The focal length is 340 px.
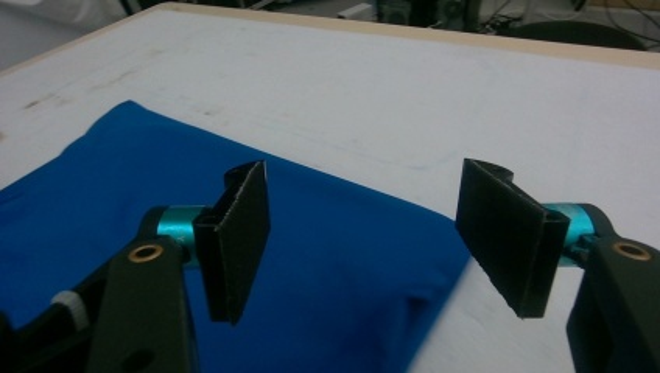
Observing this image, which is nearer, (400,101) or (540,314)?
(540,314)

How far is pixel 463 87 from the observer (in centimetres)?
30.6

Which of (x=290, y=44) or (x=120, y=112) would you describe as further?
(x=290, y=44)

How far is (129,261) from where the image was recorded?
0.211 ft

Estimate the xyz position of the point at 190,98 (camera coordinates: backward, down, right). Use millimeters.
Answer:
(-358, -93, -147)

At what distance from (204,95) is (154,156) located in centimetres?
10.4

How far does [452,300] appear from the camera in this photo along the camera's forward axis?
0.560 feet

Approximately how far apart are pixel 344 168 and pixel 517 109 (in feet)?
0.499

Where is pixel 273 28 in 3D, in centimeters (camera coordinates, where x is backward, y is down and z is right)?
(-47.2, -22.0, -7.9)

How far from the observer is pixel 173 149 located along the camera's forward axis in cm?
28.3

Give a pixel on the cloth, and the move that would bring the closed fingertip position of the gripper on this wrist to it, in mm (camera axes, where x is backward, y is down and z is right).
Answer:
[100, 170], offset (-167, -20, -199)

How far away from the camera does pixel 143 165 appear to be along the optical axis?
0.276 m

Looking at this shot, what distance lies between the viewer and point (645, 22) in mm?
1632

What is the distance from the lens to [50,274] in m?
0.212

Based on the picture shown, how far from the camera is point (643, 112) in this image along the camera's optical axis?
25.2cm

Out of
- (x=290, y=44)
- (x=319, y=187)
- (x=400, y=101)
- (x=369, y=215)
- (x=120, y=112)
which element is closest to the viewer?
(x=369, y=215)

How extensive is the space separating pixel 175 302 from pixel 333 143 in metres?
0.225

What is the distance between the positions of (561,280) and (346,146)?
6.41 inches
